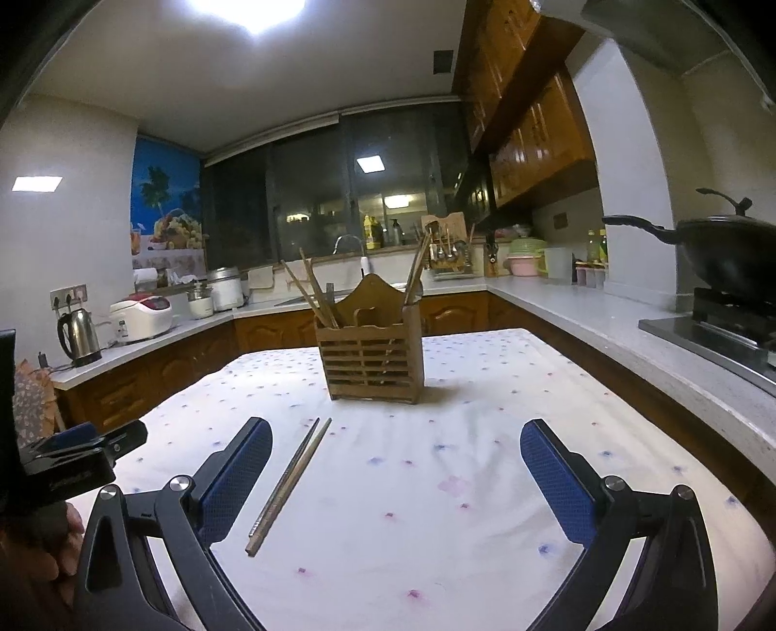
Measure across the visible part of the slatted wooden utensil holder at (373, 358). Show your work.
Real span: about 18.6 cm
Opposite edges: (365, 277), (372, 398)
Span in the image = sqrt((372 - 365)^2 + (398 - 277)^2) = 121 px
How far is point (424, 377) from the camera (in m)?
0.49
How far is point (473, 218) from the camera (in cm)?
196.6
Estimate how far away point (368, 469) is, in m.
0.28
